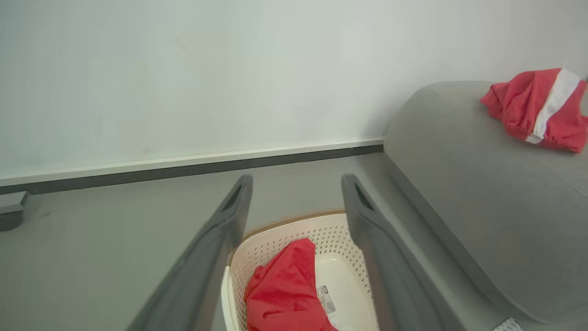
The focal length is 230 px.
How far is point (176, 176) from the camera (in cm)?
65.4
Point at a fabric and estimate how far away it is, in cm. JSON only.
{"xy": [497, 194], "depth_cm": 40.5}
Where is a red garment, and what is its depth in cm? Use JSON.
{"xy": [285, 307], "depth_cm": 37.6}
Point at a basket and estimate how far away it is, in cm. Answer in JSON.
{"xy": [321, 226], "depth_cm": 45.9}
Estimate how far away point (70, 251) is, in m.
0.442
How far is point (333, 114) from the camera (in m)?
0.678
